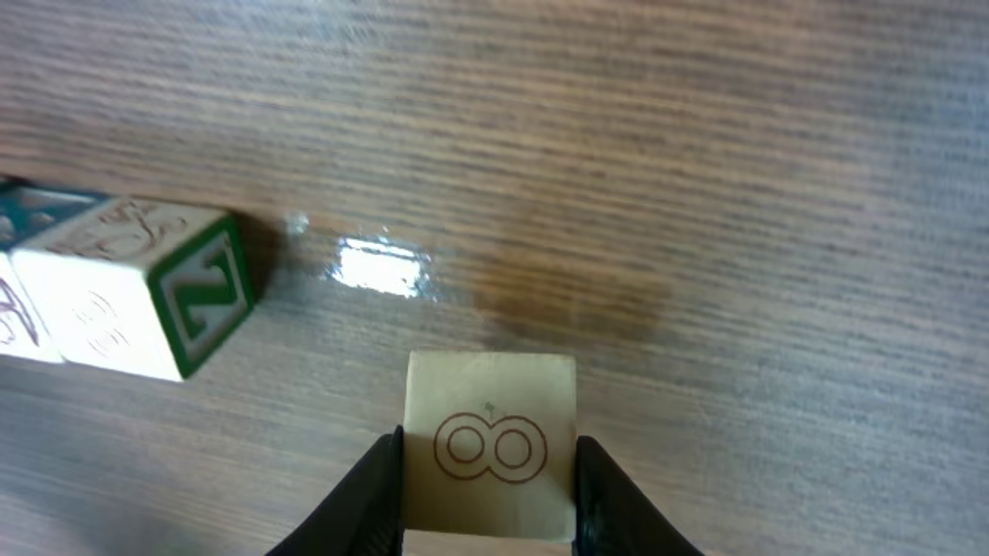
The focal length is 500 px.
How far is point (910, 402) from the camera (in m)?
0.12
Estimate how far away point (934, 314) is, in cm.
10.3
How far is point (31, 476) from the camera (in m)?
0.21
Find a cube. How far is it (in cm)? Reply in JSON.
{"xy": [132, 275], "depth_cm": 9.5}
